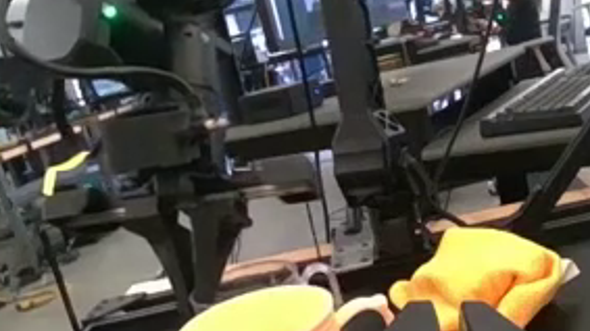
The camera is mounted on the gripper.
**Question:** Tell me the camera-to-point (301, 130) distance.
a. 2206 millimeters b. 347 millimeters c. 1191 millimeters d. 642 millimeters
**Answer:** c

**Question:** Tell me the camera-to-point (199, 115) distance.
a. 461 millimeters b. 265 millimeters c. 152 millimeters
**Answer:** a

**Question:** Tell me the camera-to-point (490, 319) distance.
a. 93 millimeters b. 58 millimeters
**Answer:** a

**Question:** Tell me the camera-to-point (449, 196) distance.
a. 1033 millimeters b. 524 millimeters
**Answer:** a

